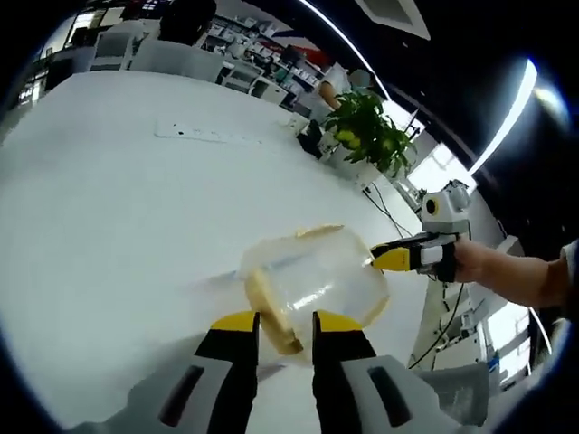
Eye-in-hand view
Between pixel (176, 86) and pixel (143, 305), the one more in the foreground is pixel (143, 305).
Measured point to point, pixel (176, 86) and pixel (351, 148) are 64 centimetres apart.
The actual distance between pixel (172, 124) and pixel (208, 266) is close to 31 centimetres.
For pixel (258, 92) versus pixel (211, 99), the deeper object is pixel (258, 92).
